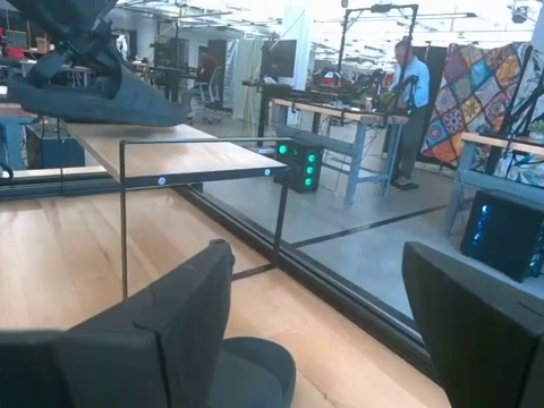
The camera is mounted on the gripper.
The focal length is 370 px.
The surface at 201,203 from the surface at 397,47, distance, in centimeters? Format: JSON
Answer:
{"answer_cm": 361}
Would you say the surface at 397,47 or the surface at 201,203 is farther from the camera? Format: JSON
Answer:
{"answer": "surface at 397,47"}
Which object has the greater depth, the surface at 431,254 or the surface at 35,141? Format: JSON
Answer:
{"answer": "surface at 35,141"}
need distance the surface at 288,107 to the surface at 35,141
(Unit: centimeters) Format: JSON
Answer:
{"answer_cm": 220}
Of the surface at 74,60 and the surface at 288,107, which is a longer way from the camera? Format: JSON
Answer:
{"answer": "surface at 288,107"}
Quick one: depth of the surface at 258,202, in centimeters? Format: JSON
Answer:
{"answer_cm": 316}
